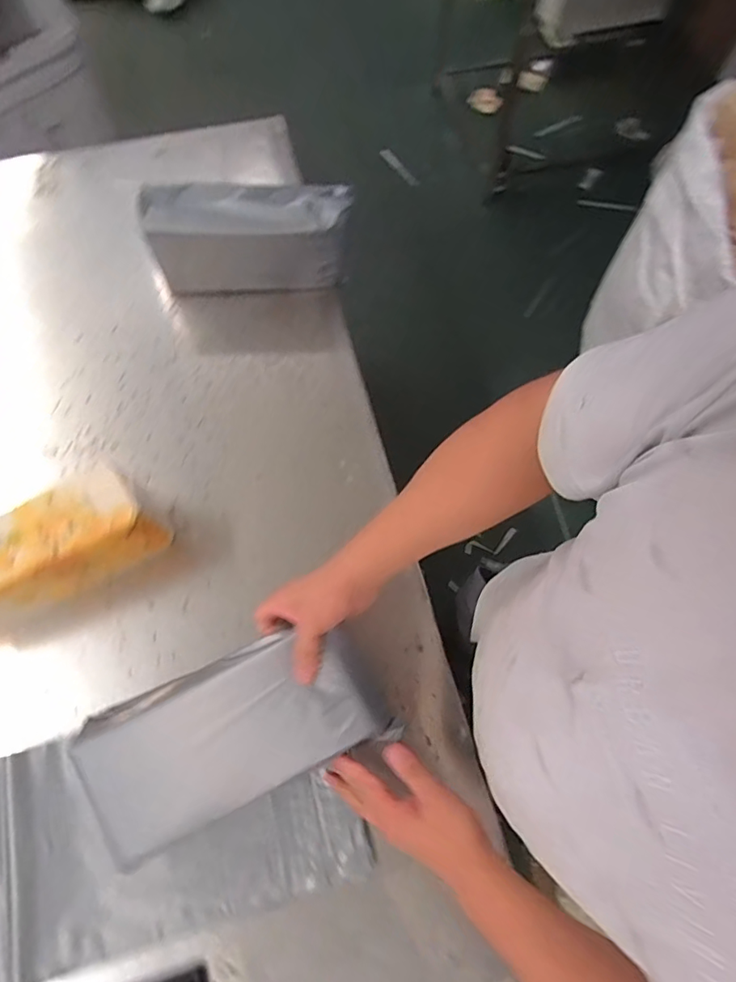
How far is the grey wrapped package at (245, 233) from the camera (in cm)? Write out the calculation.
Edges: (138, 216), (348, 216)
Actual size ≈ 32.9 cm
Size in pixels = 348 − 138 = 210 px
Focal length ≈ 520 px
Distance from the camera = focal length × actual size / size in pixels = 520 × 32.9 / 210 = 81.5 cm
